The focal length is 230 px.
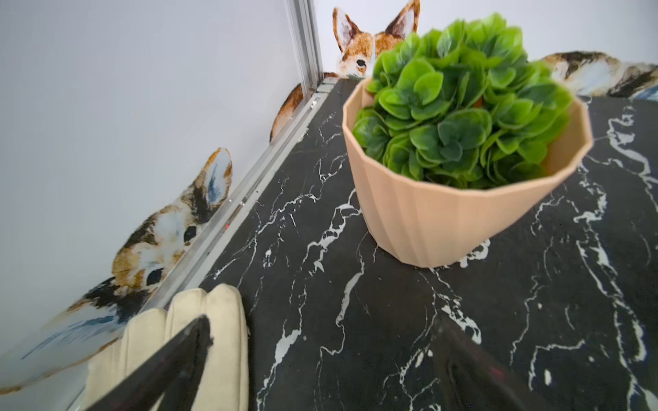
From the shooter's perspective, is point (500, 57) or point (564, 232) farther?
point (564, 232)

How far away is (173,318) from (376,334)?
0.175 m

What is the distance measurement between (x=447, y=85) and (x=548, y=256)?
174 millimetres

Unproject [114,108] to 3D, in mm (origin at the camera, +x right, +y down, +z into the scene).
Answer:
(-201, -83, 223)

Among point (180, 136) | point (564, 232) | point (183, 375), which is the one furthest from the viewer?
point (180, 136)

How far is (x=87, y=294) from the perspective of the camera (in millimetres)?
234

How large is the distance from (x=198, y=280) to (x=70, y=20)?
9.25 inches

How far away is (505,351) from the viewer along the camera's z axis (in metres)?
0.168

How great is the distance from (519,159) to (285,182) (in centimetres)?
23.5

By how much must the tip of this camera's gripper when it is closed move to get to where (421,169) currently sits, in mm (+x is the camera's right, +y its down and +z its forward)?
(61, -69, 48)

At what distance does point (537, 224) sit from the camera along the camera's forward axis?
21.8cm

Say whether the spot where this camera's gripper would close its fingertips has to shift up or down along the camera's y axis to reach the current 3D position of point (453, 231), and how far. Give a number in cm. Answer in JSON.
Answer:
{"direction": "up", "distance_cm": 3.3}

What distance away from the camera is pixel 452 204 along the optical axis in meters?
0.115

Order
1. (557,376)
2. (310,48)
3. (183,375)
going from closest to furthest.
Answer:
(183,375) → (557,376) → (310,48)

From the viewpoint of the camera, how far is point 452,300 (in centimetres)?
19.2

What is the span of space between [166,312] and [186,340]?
16.4 cm

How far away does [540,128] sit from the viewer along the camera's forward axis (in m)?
0.134

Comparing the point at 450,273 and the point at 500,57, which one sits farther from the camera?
the point at 450,273

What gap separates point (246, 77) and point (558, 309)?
43.2 cm

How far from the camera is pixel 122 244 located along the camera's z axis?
0.254 meters

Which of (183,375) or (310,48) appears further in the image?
(310,48)

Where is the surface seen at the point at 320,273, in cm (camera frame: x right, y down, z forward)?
(-0.2, 6.7, 22.3)

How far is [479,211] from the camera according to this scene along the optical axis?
0.118 metres

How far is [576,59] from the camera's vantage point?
1.013ft

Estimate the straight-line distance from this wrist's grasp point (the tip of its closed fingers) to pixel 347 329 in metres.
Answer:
0.112

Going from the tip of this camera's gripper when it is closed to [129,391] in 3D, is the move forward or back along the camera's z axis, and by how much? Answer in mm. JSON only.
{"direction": "back", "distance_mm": 34}

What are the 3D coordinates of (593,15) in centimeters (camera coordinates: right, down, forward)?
(32.7, -20.8, 27.7)
